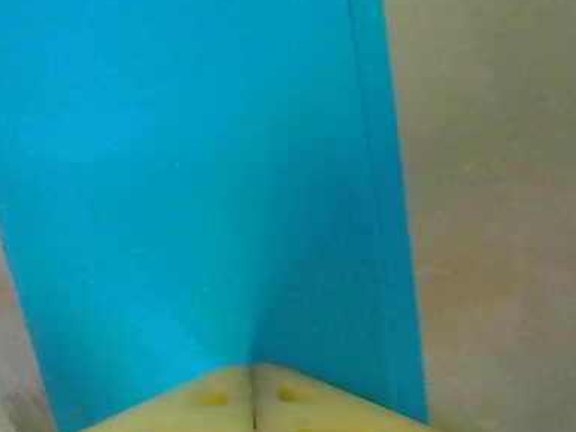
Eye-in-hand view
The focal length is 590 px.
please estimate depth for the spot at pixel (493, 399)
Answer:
It's about 7.2 cm away.
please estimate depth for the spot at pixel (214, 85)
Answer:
It's about 8.0 cm away.
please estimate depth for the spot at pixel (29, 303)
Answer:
It's about 13.8 cm away.
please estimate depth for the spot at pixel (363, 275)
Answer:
It's about 7.7 cm away.
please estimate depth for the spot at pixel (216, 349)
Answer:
It's about 9.9 cm away.
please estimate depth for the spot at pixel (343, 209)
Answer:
It's about 7.5 cm away.
